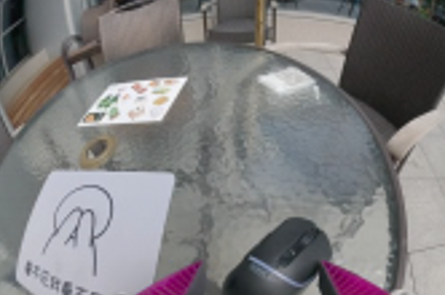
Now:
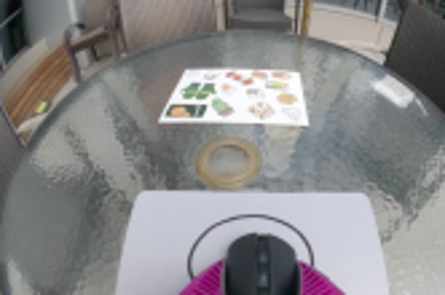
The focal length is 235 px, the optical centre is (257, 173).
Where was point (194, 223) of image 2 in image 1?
[64, 191]
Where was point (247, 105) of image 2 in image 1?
[129, 109]
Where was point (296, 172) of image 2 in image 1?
[130, 158]
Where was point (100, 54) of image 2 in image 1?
[96, 65]
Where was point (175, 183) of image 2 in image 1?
[66, 166]
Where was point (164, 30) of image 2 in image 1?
[137, 46]
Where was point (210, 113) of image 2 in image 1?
[105, 118]
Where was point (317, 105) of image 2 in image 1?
[183, 103]
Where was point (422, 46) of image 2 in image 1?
[381, 41]
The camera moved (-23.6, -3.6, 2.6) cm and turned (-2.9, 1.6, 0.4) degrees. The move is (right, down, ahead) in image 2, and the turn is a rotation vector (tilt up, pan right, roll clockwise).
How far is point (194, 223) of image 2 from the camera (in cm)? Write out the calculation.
Same point in image 1: (64, 191)
Lens distortion: too large to triangulate
Estimated depth ~ 22.8 cm
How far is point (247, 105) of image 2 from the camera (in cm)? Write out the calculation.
Same point in image 1: (129, 109)
Lens distortion: too large to triangulate
Estimated depth ~ 34.2 cm
